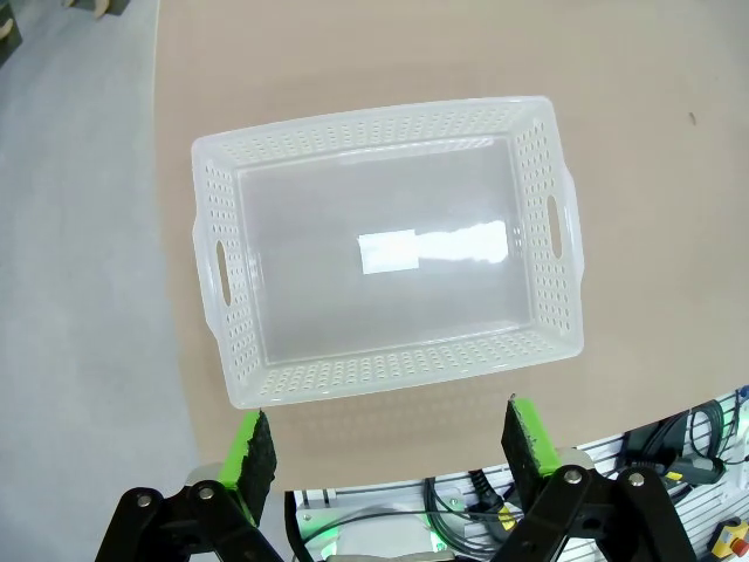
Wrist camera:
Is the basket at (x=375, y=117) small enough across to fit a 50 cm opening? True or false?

true

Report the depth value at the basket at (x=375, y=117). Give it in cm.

30.7 cm

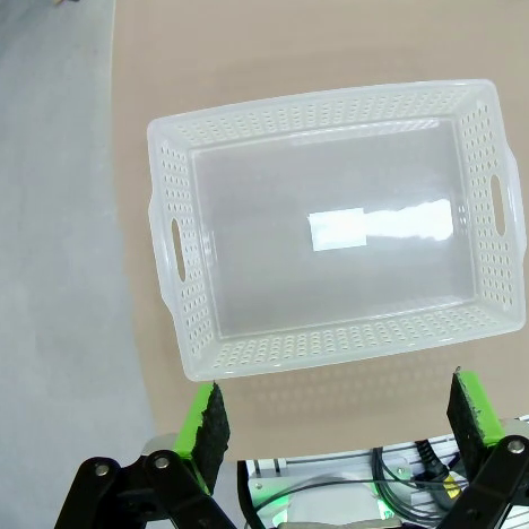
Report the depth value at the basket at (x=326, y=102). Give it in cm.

31.4 cm

